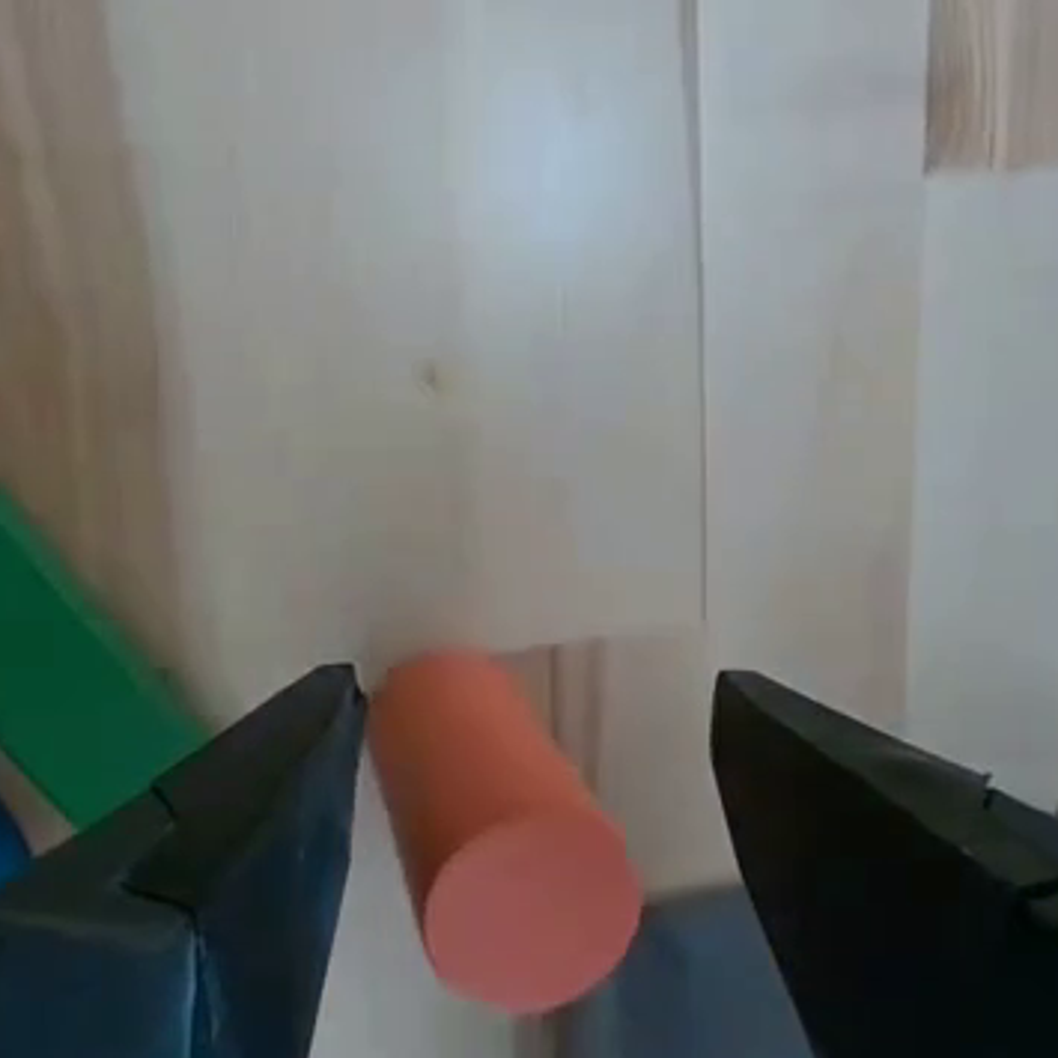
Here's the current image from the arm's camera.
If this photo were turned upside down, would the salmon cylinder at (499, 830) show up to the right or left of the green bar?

Left

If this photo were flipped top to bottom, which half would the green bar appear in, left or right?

Left

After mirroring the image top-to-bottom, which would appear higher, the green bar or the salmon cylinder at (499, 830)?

The salmon cylinder

